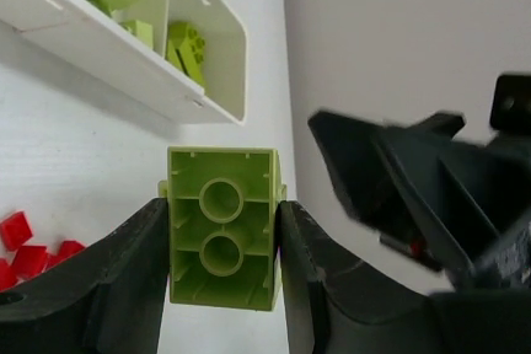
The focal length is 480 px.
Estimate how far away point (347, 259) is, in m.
0.095
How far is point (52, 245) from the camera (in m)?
0.282
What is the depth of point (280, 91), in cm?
72.7
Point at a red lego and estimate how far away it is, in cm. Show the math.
Location: (15, 230)
Edges: (2, 238), (28, 224)
Apparent size = √((28 − 2)² + (238 − 224)²) = 30 px
True size ≈ 1.5 cm
Depth = focal length × true size ÷ apparent size = 480 × 1.5 ÷ 30 = 24.0 cm
